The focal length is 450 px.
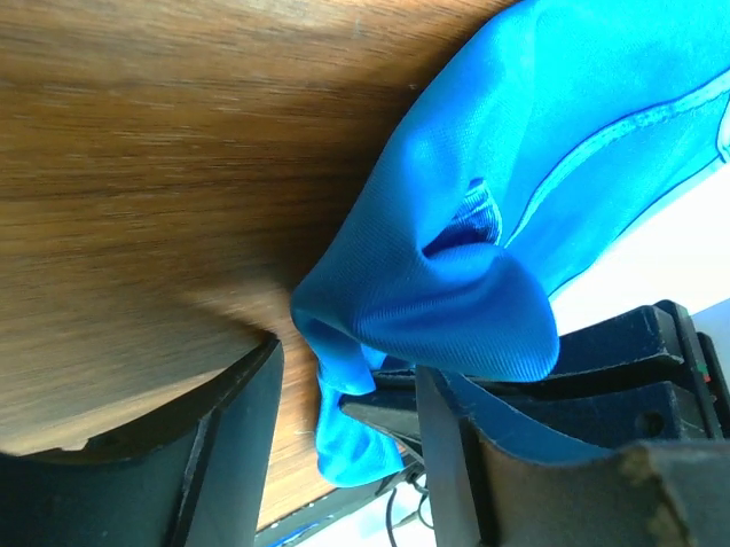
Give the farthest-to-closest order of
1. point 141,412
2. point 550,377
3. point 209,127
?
1. point 550,377
2. point 141,412
3. point 209,127

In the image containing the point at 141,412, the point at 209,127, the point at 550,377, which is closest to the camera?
the point at 209,127

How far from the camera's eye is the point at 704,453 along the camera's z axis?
0.032 metres

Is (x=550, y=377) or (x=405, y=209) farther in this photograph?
(x=550, y=377)

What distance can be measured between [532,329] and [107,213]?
8.7 centimetres

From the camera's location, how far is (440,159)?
0.091 meters

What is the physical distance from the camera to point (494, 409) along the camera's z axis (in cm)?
8.9

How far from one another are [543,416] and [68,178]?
0.152m

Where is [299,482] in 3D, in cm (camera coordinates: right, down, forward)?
(-4.4, 14.0, 29.9)

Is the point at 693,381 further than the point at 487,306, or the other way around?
the point at 693,381

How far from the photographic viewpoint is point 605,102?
0.471ft

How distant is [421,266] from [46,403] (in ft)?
0.319

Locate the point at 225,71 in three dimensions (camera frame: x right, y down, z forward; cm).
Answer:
(-2.4, -3.4, 7.6)

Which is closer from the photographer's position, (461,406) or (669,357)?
(461,406)

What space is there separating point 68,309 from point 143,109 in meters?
0.047

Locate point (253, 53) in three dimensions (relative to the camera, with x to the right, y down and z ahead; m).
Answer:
(-0.019, -0.038, 0.076)

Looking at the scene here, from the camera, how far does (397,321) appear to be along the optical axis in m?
0.095

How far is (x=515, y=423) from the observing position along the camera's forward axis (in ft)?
0.267

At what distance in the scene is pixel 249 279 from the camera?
0.389 feet

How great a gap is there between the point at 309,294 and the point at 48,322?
5.4 centimetres

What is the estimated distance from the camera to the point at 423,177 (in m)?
0.091

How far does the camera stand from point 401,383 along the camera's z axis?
0.179 metres

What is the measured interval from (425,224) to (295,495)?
0.292 meters
